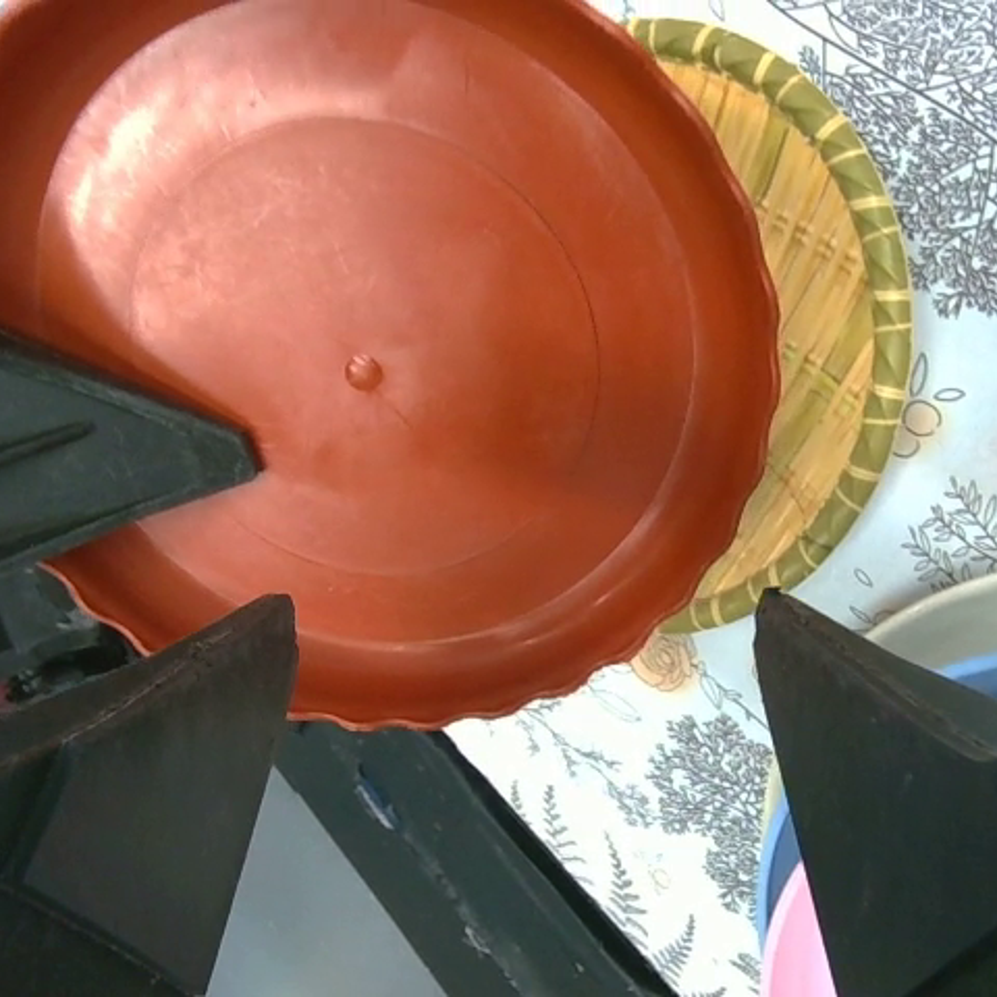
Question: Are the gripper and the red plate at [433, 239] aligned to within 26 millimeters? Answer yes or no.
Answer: no

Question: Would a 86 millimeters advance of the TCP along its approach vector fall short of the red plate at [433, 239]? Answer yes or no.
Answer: no

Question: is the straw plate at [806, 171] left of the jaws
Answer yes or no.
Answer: no

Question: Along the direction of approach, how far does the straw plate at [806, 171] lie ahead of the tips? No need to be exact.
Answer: Looks like 111 millimeters.

